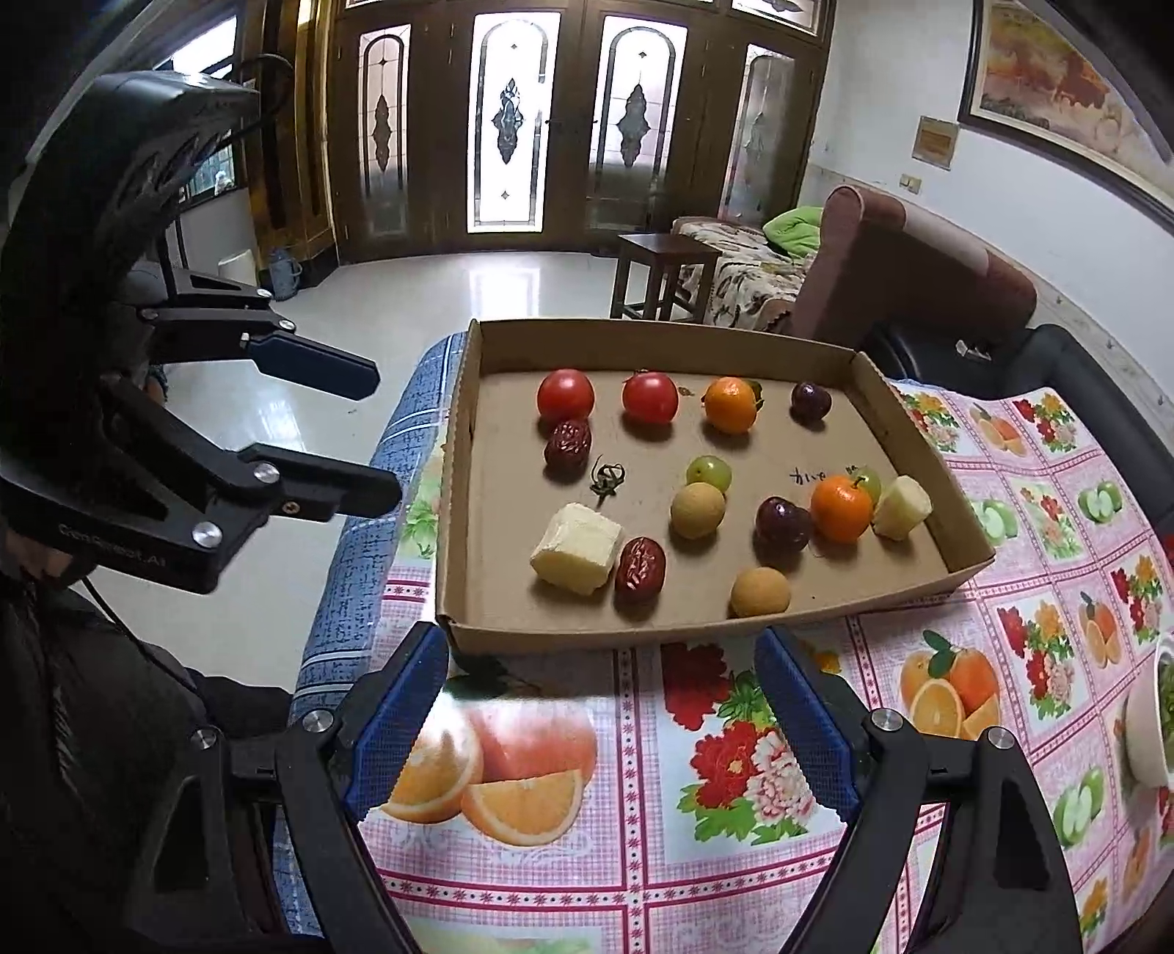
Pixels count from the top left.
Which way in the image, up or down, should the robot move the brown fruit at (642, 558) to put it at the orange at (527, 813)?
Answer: down
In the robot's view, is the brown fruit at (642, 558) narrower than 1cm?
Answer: no
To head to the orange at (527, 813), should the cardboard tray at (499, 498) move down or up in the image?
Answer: down
